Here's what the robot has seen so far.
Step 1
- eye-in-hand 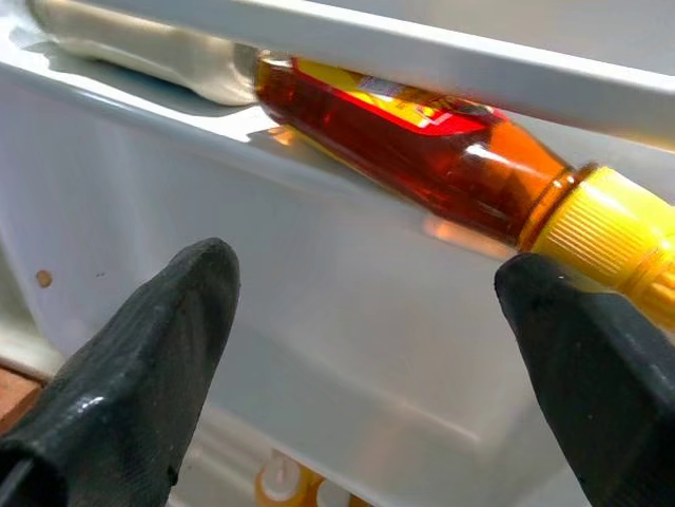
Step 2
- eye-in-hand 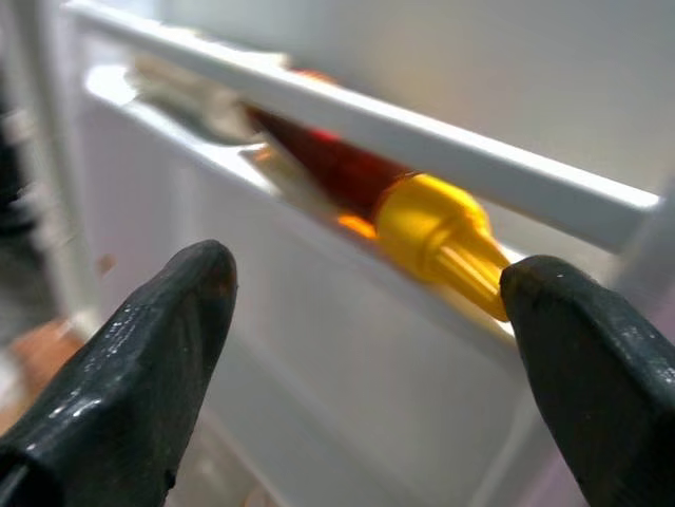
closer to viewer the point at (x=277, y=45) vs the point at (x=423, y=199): point at (x=423, y=199)
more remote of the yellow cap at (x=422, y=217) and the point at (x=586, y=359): yellow cap at (x=422, y=217)
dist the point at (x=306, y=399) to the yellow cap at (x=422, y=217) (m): 0.243
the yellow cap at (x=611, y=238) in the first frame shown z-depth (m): 0.100
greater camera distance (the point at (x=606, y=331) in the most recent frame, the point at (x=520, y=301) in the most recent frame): point at (x=520, y=301) in the most recent frame
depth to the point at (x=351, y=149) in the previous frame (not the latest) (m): 0.135
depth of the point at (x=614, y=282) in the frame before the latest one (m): 0.102
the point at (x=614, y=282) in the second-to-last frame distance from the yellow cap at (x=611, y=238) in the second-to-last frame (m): 0.011
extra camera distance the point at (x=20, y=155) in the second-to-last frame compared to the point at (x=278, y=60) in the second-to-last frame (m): 0.119
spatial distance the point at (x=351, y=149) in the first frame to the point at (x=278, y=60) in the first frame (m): 0.040
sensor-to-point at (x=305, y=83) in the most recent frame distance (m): 0.170
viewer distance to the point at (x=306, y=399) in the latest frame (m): 0.343
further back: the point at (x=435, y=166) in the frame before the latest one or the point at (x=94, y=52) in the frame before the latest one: point at (x=94, y=52) in the frame before the latest one
